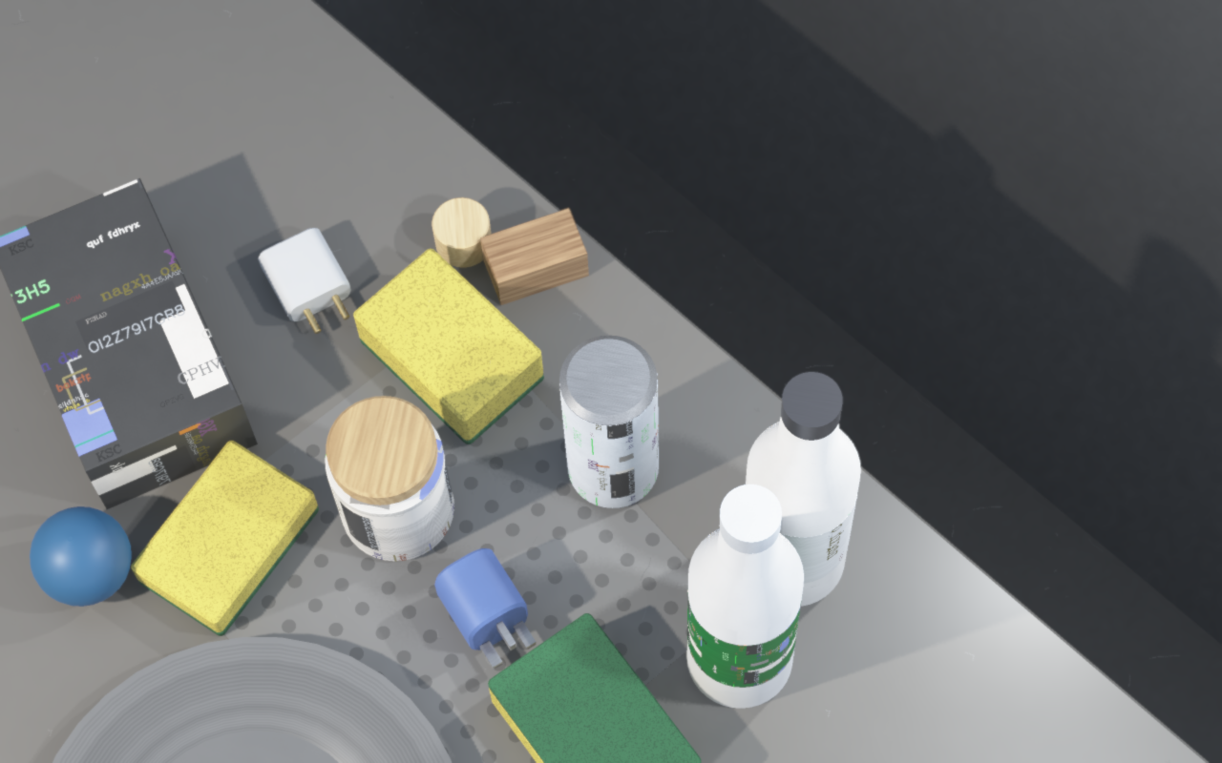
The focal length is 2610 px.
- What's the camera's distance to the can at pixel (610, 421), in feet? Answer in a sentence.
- I'd estimate 4.6 feet.
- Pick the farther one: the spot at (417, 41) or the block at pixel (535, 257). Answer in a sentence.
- The spot at (417, 41) is farther.
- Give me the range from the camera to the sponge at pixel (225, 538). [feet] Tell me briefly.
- Estimated at 4.9 feet.
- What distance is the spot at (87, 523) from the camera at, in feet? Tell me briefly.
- Maybe 4.8 feet.
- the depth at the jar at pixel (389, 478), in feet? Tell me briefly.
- 4.7 feet, roughly.
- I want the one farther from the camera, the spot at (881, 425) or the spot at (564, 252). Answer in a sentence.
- I'd go with the spot at (881, 425).
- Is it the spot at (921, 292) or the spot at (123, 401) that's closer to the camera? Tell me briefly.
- The spot at (123, 401).
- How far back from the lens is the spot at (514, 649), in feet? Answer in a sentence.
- It's 4.9 feet away.
